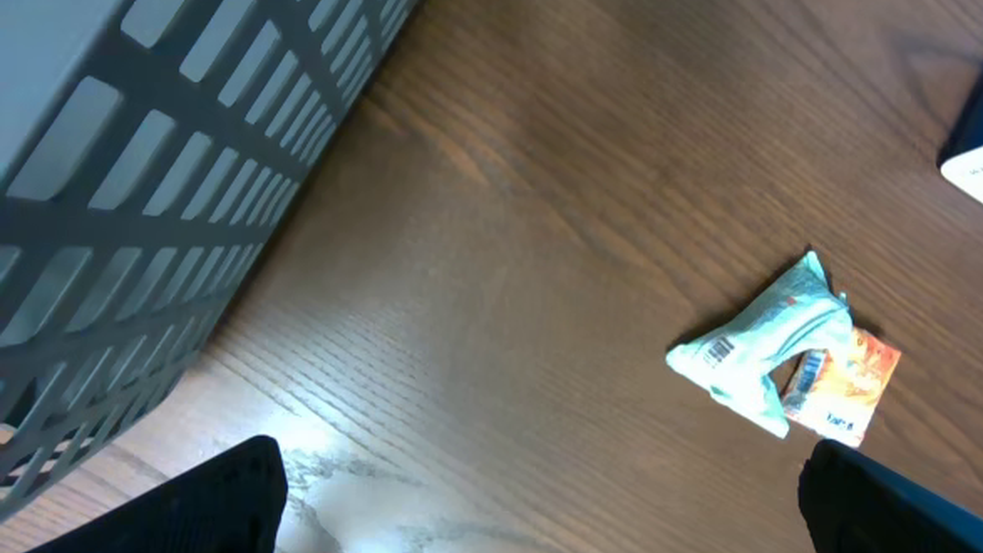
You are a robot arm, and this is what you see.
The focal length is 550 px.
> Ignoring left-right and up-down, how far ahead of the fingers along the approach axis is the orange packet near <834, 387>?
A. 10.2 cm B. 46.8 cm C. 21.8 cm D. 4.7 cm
C
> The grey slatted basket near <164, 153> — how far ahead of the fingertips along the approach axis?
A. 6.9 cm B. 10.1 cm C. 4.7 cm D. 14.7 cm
A
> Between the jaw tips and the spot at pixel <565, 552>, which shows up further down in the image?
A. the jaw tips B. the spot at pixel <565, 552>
B
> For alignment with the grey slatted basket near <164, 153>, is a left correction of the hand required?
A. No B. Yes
B
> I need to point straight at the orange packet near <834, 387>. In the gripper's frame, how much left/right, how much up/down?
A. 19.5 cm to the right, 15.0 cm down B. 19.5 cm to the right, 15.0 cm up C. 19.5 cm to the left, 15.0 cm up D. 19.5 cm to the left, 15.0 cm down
A
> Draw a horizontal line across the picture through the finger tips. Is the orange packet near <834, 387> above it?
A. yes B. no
A
